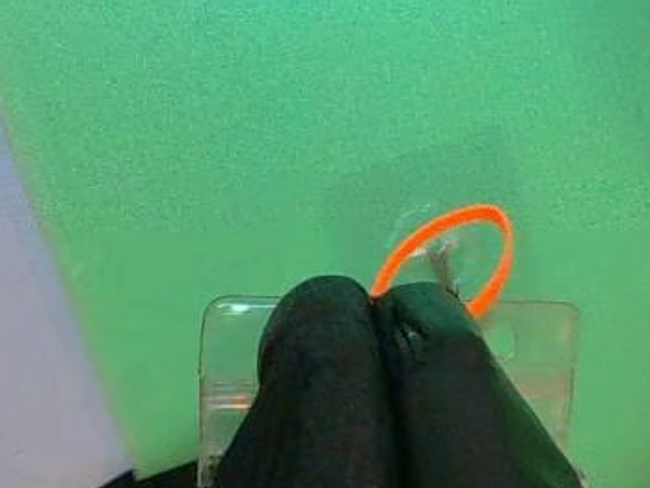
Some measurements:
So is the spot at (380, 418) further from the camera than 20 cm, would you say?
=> no
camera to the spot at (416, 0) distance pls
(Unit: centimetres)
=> Approximately 19.8 cm.
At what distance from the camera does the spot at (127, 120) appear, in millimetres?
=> Maybe 192 mm.
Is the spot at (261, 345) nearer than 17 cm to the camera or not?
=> yes
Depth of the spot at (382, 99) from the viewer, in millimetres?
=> That's 200 mm.
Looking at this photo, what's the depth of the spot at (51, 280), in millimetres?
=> Close to 198 mm.
